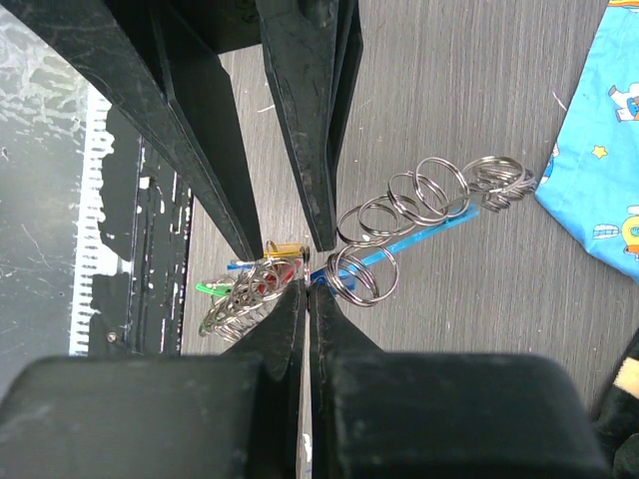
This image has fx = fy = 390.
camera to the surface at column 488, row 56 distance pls ~40.3 centimeters
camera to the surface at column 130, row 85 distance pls ~9.4 centimeters
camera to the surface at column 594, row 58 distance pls ~38.9 centimeters
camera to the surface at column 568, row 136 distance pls ~38.7 centimeters
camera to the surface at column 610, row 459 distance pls ~36.8 centimeters
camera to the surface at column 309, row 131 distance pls ~10.4 centimeters
